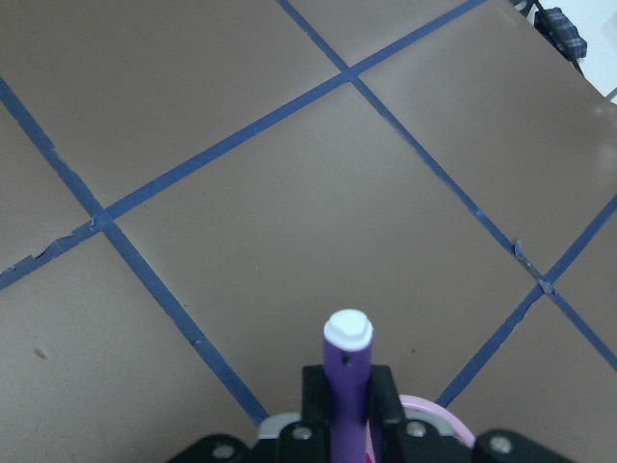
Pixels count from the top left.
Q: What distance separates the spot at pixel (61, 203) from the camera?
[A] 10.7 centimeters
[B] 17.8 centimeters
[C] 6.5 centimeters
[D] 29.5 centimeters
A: D
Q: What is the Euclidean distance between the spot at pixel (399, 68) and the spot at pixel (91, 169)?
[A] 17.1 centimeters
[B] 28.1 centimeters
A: B
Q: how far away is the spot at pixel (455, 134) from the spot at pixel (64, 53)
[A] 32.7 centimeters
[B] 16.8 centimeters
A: A
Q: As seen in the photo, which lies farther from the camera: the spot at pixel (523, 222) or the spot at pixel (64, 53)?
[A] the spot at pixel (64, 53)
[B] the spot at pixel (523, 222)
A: B
